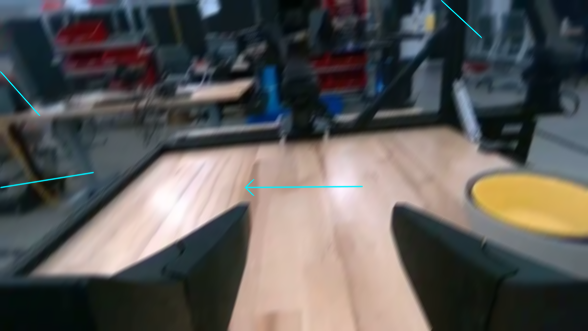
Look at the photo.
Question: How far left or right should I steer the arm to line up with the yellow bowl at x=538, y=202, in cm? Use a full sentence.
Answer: Measured left/right from the fingertips, the yellow bowl at x=538, y=202 sits 28.5 centimetres right.

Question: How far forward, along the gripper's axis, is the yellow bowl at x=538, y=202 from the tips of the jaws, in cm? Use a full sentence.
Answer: For the fingertips to be even with the yellow bowl at x=538, y=202, the arm must advance 22.8 centimetres.

